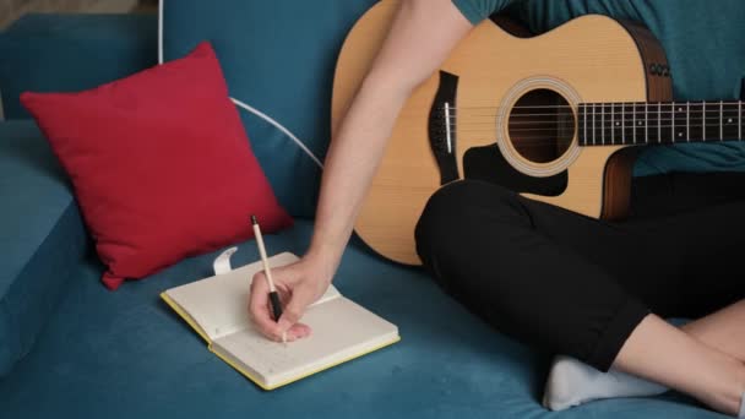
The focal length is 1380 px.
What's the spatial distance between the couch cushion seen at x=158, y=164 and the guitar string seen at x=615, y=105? Roughly 0.70 m
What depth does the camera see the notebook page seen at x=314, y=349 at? Roughly 1.88 m
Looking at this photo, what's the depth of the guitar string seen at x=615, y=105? Roughly 2.03 m
